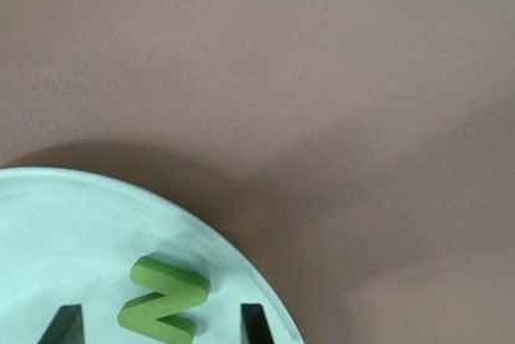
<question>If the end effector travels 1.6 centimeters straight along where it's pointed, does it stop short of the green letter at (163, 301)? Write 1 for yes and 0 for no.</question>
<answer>1</answer>
